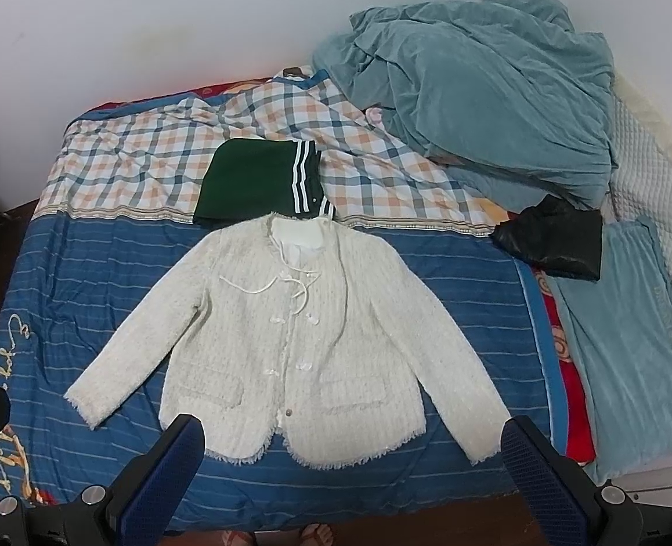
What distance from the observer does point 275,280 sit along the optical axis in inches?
28.48

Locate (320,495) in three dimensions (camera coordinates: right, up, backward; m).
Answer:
(-0.029, -0.358, -0.503)

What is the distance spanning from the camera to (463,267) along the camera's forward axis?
77.0cm

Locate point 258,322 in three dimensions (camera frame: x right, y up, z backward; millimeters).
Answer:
(-148, -93, -673)

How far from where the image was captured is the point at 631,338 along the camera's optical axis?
0.60 metres

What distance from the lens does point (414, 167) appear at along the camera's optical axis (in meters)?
0.90

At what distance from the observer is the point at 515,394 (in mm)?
600

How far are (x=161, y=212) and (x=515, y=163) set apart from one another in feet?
2.89

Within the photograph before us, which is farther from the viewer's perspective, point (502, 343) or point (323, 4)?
point (323, 4)

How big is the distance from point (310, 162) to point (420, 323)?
468mm

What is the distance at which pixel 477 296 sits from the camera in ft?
2.39

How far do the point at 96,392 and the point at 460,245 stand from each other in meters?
0.84

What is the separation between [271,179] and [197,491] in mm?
690

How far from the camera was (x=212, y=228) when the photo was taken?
804 millimetres

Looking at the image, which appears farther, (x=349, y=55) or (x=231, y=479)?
(x=349, y=55)

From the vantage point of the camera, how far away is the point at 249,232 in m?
0.78

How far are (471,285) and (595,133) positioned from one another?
1.847 ft

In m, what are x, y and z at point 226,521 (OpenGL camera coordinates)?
(-0.195, -0.416, -0.487)

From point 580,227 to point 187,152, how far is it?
1.07 metres

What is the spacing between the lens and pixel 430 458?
0.54 meters

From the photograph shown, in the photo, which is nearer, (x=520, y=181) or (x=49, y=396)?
(x=49, y=396)
